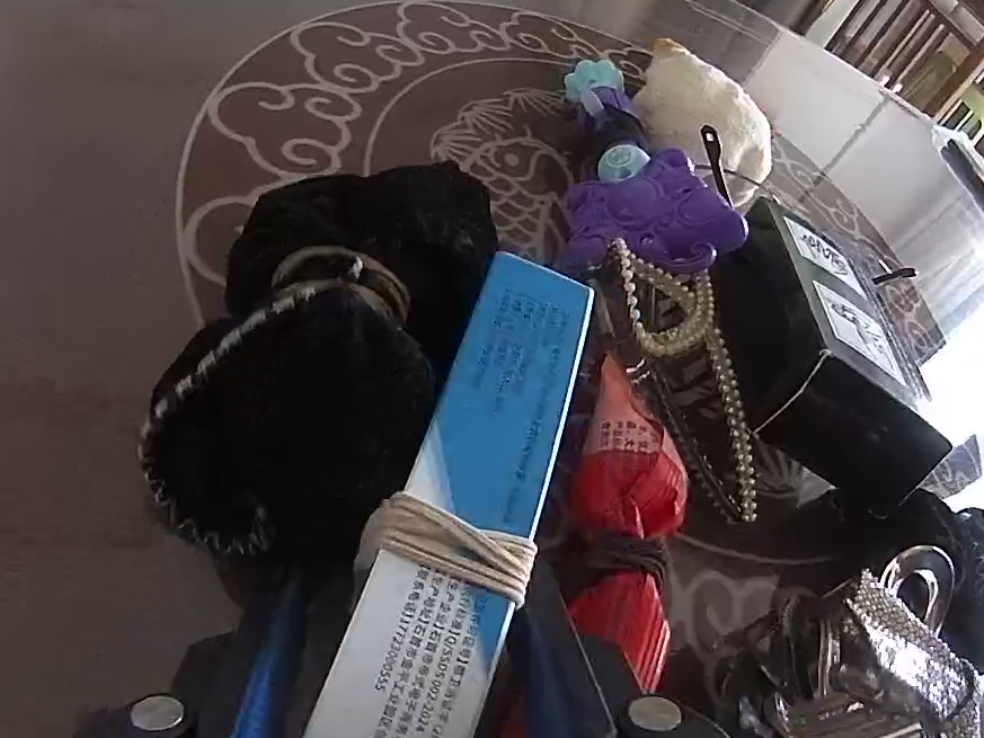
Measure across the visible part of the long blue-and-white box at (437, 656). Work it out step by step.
Real size ≈ 2.1 cm
Edge pixels: (348, 623), (494, 678)
Apparent size = sqrt((494 - 348)^2 + (678 - 623)^2) = 156 px
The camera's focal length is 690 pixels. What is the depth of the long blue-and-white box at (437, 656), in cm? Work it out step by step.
Distance from the camera = focal length * real size / apparent size = 690 * 2.1 / 156 = 9.3 cm
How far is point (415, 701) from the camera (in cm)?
8.7
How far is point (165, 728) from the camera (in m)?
0.07
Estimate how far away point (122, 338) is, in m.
0.14
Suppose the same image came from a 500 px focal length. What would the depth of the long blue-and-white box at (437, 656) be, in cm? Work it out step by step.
Distance from the camera = focal length * real size / apparent size = 500 * 2.1 / 156 = 6.7 cm
